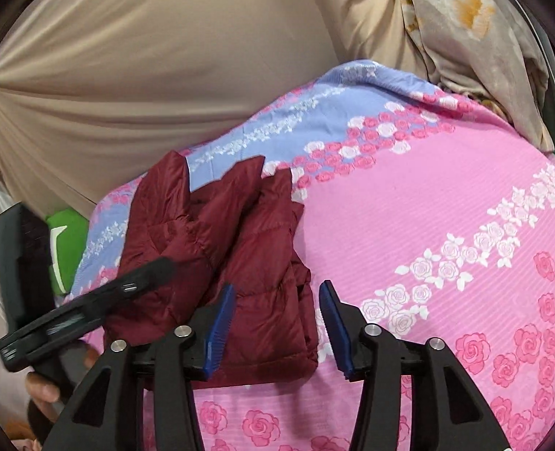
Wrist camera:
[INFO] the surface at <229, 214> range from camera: 24 centimetres
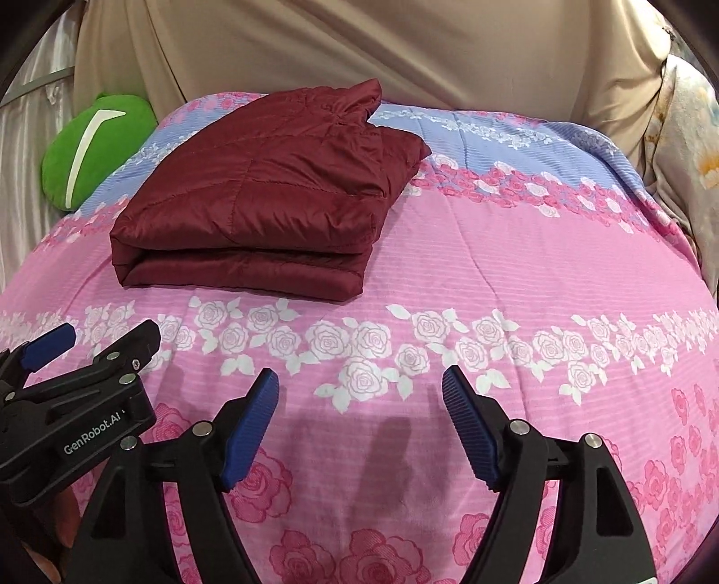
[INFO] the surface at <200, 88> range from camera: 44 centimetres
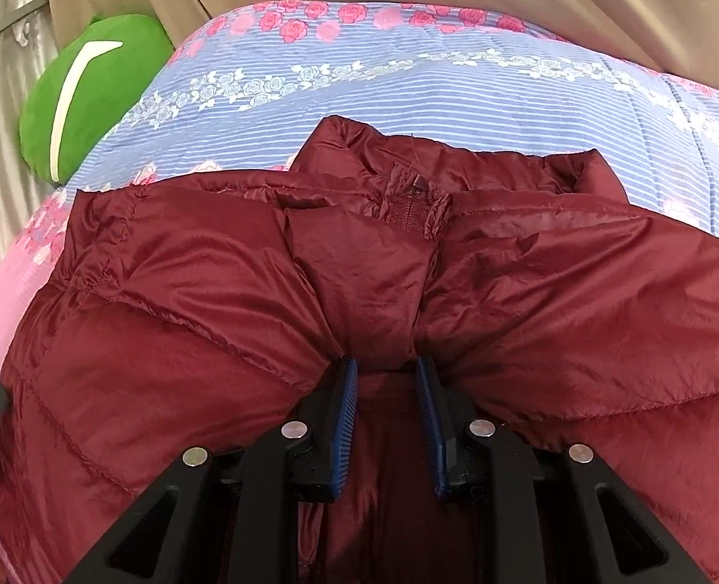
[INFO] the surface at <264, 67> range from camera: 32 centimetres
